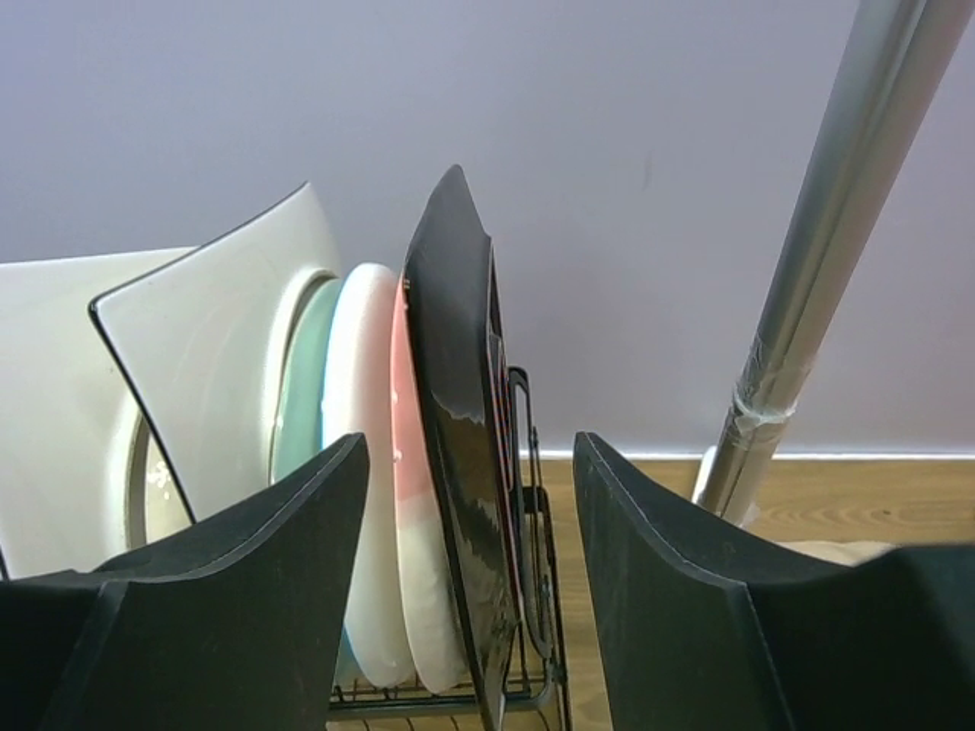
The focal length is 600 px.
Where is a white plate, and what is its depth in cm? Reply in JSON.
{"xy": [357, 369], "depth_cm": 22.1}
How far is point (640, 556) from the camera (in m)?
0.081
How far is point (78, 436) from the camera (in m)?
0.193
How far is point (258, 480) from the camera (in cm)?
21.7
